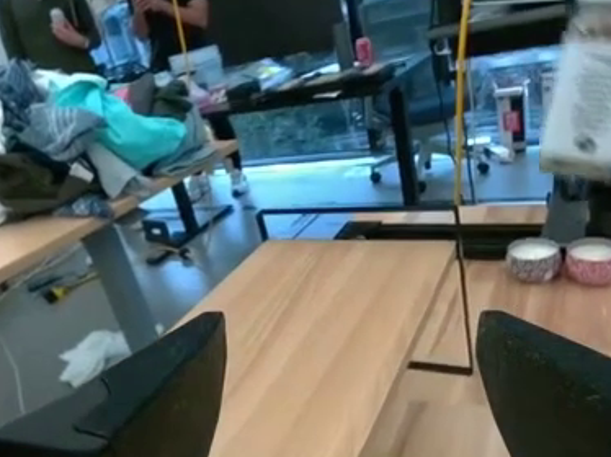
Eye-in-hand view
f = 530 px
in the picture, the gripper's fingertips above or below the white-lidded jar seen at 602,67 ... below
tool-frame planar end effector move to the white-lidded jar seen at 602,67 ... 15.7 cm right, 5.2 cm up
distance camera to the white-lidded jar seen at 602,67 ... 28.6 cm
